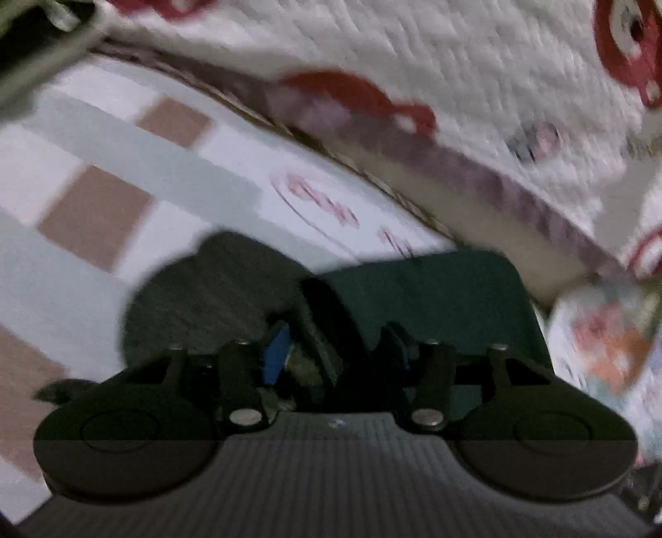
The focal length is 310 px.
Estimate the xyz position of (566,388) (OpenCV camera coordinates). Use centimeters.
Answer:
(6.3, 3.4, 6.1)

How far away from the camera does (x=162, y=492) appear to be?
3.8 cm

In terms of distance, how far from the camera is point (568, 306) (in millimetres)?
552

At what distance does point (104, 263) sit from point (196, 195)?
88 mm

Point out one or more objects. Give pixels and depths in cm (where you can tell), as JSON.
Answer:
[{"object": "checked sheet", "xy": [123, 185], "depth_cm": 17.1}, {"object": "dark green garment", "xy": [434, 297]}]

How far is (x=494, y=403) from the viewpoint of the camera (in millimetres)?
63

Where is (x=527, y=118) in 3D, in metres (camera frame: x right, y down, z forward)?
(0.233, -0.171, 0.293)

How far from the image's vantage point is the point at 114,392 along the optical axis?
0.060 m

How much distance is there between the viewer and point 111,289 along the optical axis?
0.458ft

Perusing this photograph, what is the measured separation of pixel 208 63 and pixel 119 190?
0.177 metres

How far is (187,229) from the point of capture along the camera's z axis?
19.1cm

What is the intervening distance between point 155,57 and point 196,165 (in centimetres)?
15.9

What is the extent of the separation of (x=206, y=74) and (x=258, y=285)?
0.765ft

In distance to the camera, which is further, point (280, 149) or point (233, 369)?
point (280, 149)

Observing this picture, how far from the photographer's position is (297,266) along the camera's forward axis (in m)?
0.238

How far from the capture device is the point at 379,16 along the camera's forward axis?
0.736 feet

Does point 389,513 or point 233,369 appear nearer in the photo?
point 389,513

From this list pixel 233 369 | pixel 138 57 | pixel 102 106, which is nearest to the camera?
pixel 233 369
